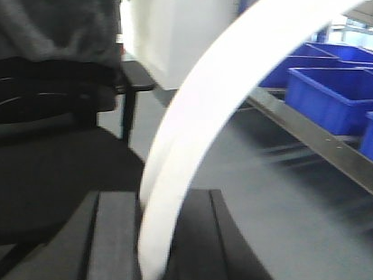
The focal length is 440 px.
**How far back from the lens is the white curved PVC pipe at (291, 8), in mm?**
81 mm

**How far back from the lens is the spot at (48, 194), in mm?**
1180 mm

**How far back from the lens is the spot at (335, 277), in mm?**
1617 mm

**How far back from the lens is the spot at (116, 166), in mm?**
1326 mm

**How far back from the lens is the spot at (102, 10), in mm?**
1377 mm

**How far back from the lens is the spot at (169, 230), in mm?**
87 mm

